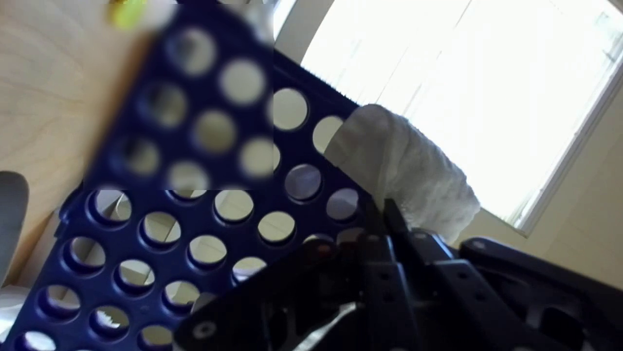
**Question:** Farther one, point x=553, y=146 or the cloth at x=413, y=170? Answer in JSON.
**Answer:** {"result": "point x=553, y=146"}

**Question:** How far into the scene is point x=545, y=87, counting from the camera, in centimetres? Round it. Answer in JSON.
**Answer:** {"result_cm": 171}

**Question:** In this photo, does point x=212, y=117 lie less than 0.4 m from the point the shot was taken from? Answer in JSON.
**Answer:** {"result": true}

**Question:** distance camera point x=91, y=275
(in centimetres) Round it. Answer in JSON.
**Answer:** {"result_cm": 22}

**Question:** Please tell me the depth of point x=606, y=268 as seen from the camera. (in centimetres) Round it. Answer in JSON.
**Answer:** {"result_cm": 208}

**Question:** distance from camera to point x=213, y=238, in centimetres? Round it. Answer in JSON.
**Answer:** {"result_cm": 23}

